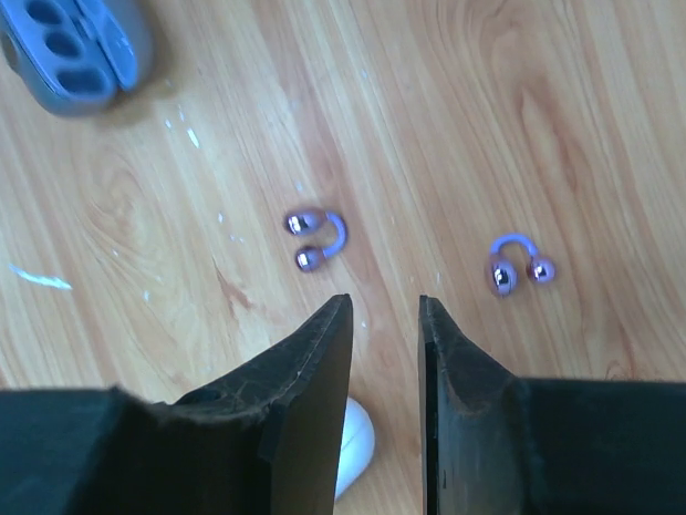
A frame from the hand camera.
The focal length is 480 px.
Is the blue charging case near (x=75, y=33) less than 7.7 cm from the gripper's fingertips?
no
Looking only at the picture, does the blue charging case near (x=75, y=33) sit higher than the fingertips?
yes
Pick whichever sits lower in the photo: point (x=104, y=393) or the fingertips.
point (x=104, y=393)
